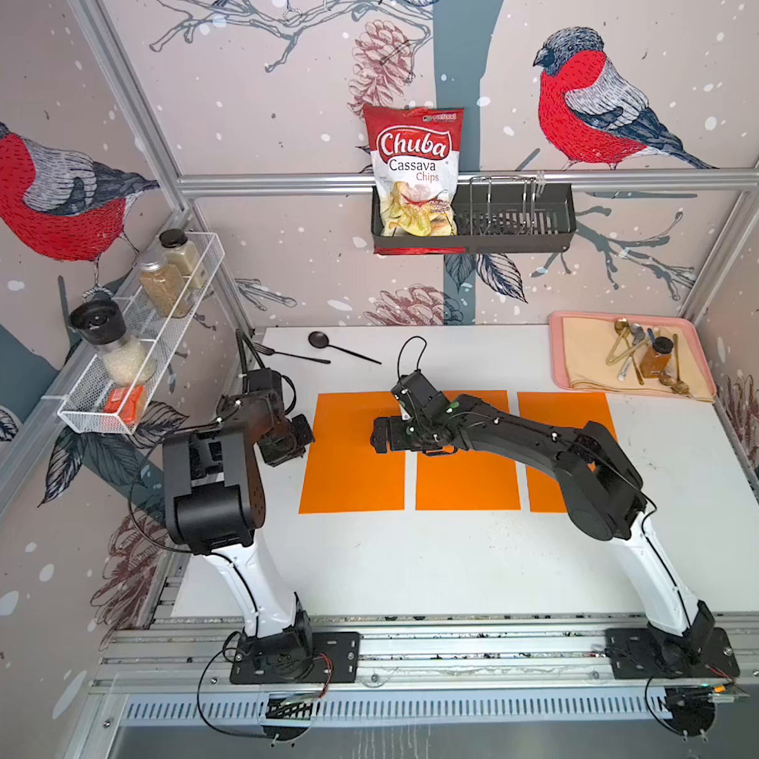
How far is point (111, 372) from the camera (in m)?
0.69
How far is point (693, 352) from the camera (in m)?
1.16
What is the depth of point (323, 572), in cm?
83.6
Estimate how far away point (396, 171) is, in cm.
84.0
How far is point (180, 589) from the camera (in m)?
0.82
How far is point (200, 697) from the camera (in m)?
0.70
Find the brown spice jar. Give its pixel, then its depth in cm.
(161, 283), 76.1 cm
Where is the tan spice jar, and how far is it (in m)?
(179, 250), 0.815 m
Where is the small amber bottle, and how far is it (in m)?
(654, 361), 1.068 m
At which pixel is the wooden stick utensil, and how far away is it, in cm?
(677, 377), 110.5 cm
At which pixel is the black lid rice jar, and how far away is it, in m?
(100, 324), 0.643 m
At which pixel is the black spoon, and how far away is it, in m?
(318, 339), 1.186 m
